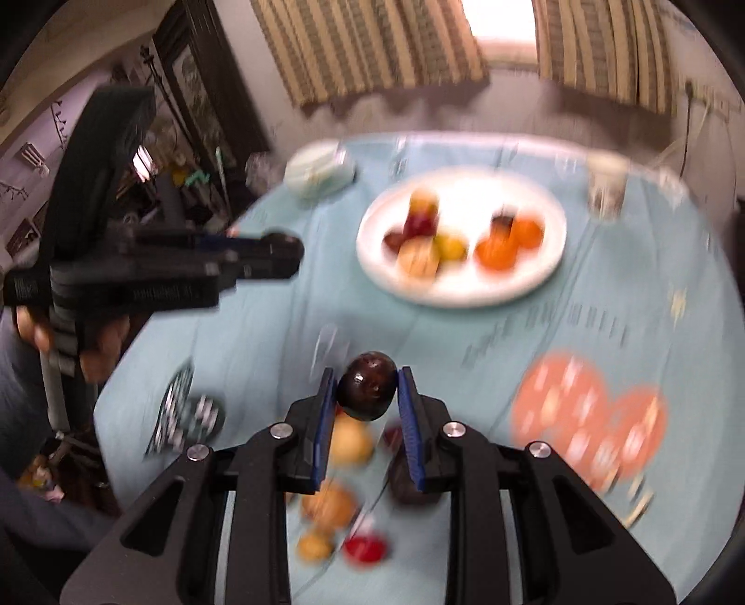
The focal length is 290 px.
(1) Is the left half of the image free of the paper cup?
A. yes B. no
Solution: A
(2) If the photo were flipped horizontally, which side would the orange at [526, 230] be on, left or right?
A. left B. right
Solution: A
